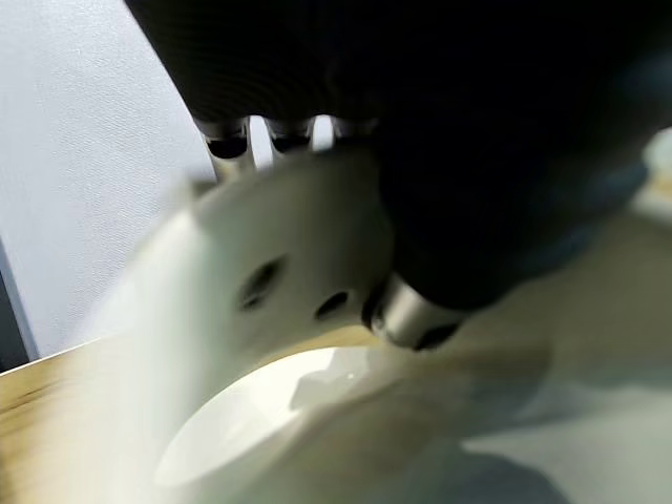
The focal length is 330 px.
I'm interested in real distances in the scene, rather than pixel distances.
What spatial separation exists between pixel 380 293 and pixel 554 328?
0.08 m

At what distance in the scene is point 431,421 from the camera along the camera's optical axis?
123 mm

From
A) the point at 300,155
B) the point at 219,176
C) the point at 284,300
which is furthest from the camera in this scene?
the point at 219,176

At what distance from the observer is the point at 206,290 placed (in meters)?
0.09

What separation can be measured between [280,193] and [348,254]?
0.03 m

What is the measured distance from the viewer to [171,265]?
0.09 metres

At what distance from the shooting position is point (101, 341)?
0.11 metres

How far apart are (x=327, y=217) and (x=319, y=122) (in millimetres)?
184

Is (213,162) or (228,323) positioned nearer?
(228,323)

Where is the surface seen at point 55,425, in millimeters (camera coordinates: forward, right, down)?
(102, -90, 48)

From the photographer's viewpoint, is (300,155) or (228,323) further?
(228,323)

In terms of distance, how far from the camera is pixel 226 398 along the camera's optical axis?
12.7cm

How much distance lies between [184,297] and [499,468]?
0.367ft

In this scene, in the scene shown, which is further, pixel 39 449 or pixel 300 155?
pixel 39 449

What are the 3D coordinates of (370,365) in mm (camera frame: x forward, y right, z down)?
(128, 10, 37)

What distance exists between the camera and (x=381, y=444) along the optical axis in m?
0.12

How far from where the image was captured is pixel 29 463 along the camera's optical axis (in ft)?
0.32

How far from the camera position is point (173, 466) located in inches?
4.53

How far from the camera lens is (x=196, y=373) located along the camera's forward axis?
108mm

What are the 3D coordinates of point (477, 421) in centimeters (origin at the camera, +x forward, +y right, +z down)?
(12.0, 4.8, 5.4)

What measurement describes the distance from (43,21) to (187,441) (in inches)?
11.48

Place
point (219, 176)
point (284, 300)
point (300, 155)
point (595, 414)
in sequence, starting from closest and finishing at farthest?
1. point (300, 155)
2. point (284, 300)
3. point (595, 414)
4. point (219, 176)
